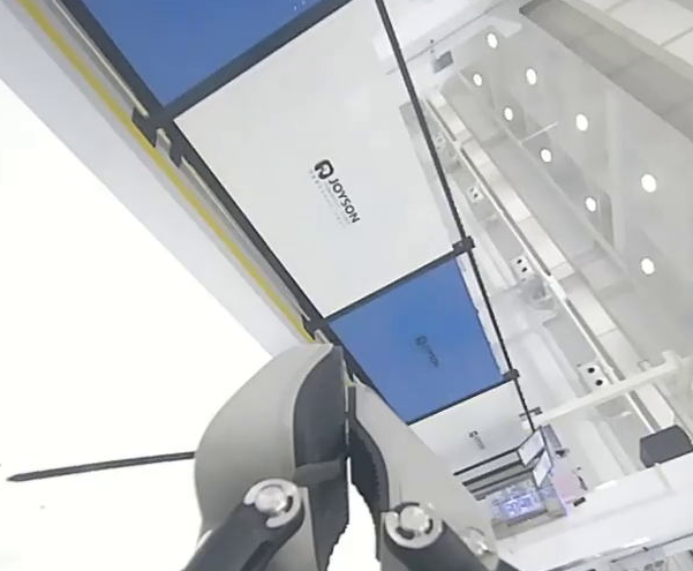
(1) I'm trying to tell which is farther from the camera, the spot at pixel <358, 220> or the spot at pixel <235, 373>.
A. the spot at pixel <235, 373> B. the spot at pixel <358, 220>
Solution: B.
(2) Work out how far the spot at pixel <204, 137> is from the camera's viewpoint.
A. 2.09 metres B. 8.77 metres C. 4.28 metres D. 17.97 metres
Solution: A.
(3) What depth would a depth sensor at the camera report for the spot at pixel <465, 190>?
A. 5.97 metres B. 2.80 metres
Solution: A.
